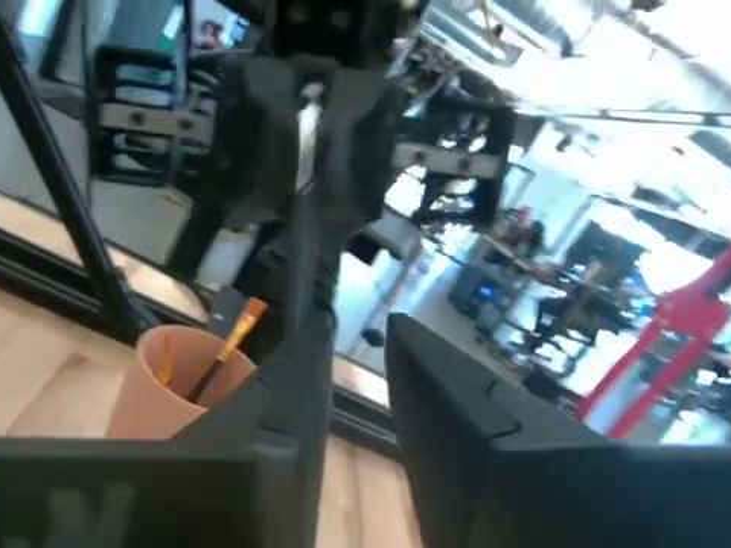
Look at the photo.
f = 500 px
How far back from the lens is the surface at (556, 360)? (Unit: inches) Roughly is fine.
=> Around 178 inches.
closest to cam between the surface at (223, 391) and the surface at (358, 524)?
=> The surface at (223, 391).
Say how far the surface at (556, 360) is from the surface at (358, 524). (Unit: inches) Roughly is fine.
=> Around 176 inches.
